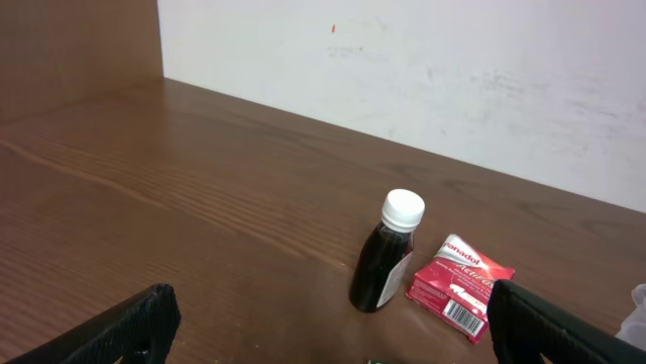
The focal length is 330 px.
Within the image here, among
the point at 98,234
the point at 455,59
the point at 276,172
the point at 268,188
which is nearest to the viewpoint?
the point at 98,234

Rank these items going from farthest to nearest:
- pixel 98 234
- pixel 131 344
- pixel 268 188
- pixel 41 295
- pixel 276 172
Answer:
pixel 276 172
pixel 268 188
pixel 98 234
pixel 41 295
pixel 131 344

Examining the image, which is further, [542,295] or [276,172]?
[276,172]

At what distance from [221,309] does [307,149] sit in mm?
312

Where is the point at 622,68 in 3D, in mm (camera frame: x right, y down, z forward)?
(423, -163, 461)

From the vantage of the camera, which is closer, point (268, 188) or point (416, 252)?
point (416, 252)

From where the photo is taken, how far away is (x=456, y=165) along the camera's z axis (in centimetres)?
57.7

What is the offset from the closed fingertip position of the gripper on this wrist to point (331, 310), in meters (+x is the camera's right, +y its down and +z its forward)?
(0.007, 0.078, 0.192)

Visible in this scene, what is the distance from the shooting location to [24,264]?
0.28 metres

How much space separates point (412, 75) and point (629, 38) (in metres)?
0.29

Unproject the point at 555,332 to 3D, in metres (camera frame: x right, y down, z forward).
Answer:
(0.049, 0.031, 0.068)

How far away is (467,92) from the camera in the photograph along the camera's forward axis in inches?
21.02

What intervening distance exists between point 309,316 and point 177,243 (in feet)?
0.49

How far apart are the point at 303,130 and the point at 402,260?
14.66 inches

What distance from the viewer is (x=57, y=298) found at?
25.6 cm

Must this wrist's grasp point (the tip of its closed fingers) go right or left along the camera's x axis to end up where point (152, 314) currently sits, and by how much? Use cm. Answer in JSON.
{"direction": "left", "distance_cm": 4.3}

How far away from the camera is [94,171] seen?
396mm

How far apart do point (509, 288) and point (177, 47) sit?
28.57 inches

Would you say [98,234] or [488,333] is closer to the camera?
[488,333]

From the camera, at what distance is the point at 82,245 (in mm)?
302

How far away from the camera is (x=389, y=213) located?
0.800 ft

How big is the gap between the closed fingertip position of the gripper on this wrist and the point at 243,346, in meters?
0.19

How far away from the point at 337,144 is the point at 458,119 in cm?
21.1

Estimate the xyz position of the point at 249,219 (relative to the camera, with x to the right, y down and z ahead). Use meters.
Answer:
(-0.084, 0.042, 0.370)

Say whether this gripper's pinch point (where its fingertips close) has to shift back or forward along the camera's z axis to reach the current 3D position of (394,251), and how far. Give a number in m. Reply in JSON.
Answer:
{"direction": "forward", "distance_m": 0.163}

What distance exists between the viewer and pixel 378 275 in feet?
0.88

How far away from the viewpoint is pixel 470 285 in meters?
0.29
